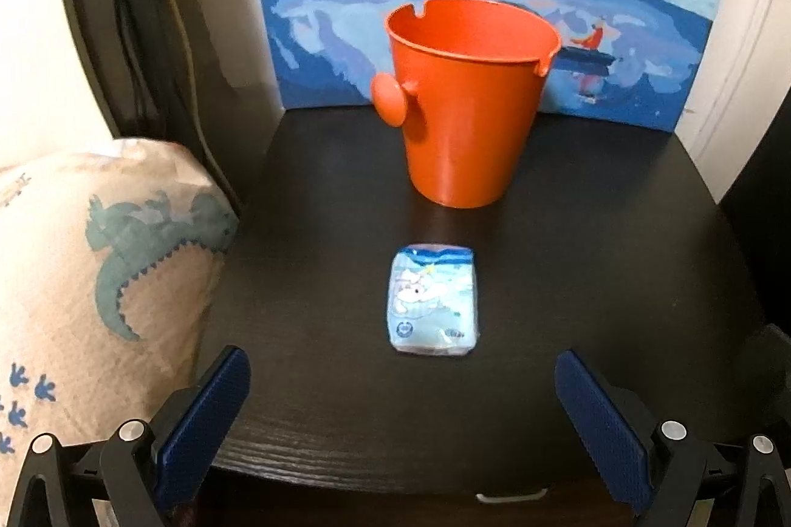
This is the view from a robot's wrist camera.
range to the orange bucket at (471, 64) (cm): 18.9
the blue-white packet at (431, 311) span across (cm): 6.0
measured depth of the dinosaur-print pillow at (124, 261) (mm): 220
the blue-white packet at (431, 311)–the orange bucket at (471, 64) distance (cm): 15.7
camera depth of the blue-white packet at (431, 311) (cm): 24.8
